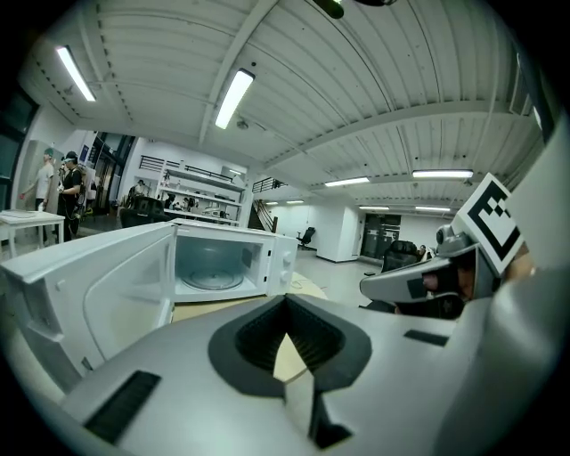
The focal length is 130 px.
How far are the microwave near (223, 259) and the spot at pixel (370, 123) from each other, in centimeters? Approximately 251 centimeters.
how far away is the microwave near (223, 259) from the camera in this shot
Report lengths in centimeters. Approximately 64 centimeters.
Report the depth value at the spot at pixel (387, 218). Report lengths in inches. Approximately 196 inches.
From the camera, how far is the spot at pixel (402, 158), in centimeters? Approximately 213 centimeters.
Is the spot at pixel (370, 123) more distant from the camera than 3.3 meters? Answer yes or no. No.
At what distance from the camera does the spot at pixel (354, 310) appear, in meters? Approximately 0.07 meters.
